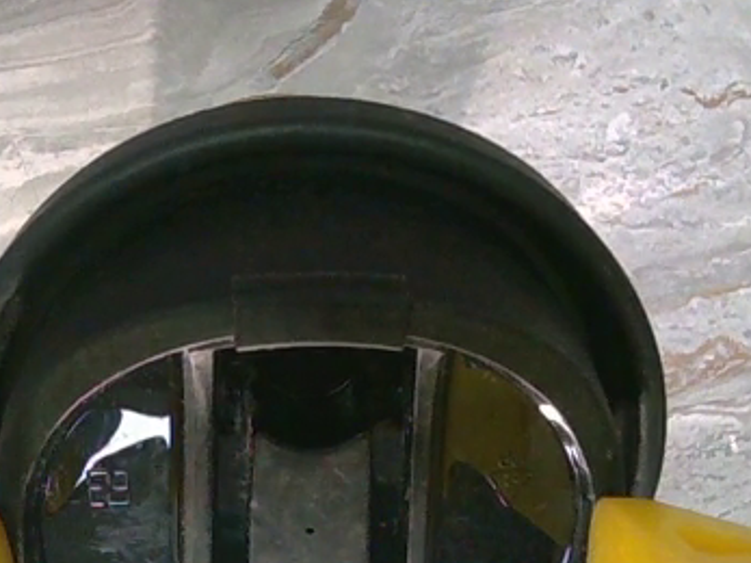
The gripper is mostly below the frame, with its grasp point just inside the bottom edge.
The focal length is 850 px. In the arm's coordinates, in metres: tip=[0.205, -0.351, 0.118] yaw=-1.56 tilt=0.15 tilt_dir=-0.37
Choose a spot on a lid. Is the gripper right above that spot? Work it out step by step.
Lid: at (299, 429)
Where the gripper would land: (288, 552)
Error right in the image ≈ 0.002 m
Error up in the image ≈ 0.015 m
Image right, in the arm's axes = (cos(yaw), sin(yaw)) = (cos(-1.56), sin(-1.56)) = (0.011, -1.000)
Image up, in the arm's axes = (-sin(yaw), cos(yaw)) = (1.000, 0.011)
Move = error right × image right + error up × image up = 0.002 × (0.011, -1.000) + 0.015 × (1.000, 0.011) = (0.015, -0.002) m
New position = tip + move = (0.205, -0.351) + (0.015, -0.002) = (0.220, -0.353) m
Distance to move = √(0.015² + (-0.002)²) = 0.015 m
Lined up (within 0.02 m)? 0.015 < 0.02, so yes
